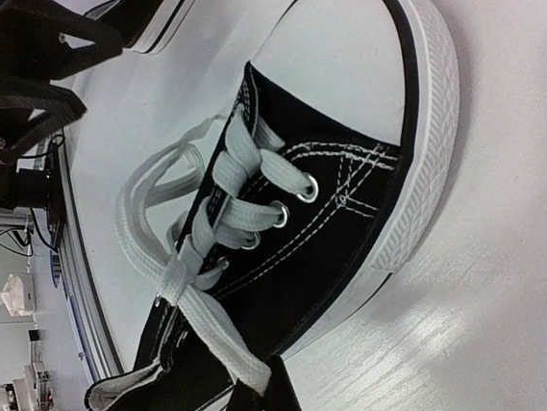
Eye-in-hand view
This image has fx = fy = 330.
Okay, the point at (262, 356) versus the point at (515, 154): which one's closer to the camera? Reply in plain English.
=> Checking the point at (262, 356) against the point at (515, 154), the one with less depth is the point at (515, 154).
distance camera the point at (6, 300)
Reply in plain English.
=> From where the picture was taken, the point at (6, 300) is about 0.612 m away.
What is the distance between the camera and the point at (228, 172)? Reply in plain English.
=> The depth of the point at (228, 172) is 0.107 m.
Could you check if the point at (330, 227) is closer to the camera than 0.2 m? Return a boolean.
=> true
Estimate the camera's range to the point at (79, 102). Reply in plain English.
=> The point at (79, 102) sits 0.128 m from the camera.
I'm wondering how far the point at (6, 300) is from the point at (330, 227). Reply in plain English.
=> A straight line from the point at (330, 227) to the point at (6, 300) would be 0.880 m long.
